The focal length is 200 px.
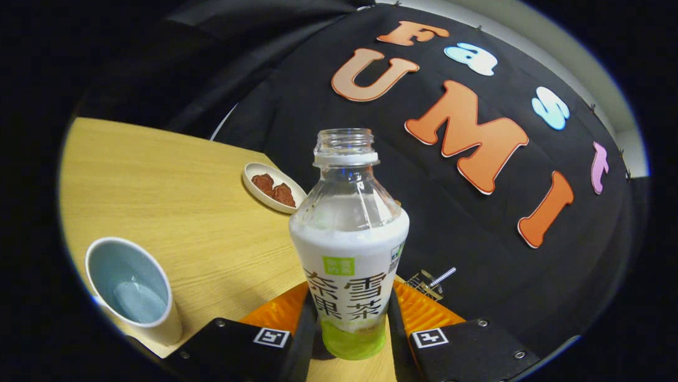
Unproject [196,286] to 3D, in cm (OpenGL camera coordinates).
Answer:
(-17.3, -12.6, -17.0)

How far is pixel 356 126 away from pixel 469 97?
0.40m

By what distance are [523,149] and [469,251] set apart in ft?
1.30

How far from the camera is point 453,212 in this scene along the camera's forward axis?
1.612 ft

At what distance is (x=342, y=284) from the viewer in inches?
3.39

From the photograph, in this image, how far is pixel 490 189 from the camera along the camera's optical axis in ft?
1.48

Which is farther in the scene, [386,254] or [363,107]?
[363,107]

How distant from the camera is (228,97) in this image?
29.88 inches

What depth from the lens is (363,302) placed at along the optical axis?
0.09 metres

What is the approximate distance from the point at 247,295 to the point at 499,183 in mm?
640

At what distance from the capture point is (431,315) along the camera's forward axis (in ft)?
0.28

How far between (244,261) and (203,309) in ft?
0.40

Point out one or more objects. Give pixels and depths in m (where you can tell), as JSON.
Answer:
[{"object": "uncapped clear plastic juice bottle", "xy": [348, 246]}, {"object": "wooden bench", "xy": [187, 215], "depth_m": 0.261}]

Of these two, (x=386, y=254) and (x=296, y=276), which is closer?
(x=386, y=254)

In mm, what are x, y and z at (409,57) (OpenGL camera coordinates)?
(254, 591, -582)

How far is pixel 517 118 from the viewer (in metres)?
0.42

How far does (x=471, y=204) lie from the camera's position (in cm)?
47.3

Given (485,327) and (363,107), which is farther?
(363,107)
